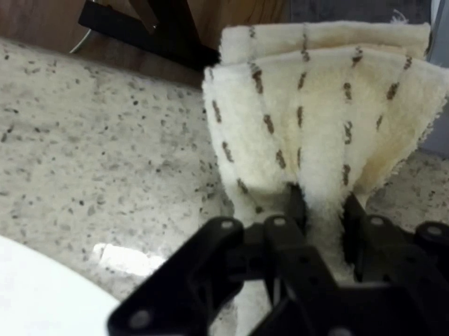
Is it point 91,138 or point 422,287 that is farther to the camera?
point 91,138

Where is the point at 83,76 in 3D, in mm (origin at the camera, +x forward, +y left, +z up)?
(183, 72, 47)

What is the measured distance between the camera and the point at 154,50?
1013 mm

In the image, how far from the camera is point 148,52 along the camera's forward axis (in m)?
1.051

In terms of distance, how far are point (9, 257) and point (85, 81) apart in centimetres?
9.9

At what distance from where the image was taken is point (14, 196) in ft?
0.605

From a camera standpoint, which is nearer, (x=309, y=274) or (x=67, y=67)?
(x=309, y=274)

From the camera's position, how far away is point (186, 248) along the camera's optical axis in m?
0.109

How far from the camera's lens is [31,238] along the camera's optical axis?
184 mm

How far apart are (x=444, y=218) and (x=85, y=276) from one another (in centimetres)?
19.4

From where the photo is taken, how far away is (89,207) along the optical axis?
0.602ft

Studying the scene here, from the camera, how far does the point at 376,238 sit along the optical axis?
4.35 inches

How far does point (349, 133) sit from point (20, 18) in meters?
1.225

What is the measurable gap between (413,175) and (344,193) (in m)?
0.067

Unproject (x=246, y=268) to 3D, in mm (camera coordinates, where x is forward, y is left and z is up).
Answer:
(120, -8, -36)

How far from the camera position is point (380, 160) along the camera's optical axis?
0.471ft

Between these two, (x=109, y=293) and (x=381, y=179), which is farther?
(x=109, y=293)
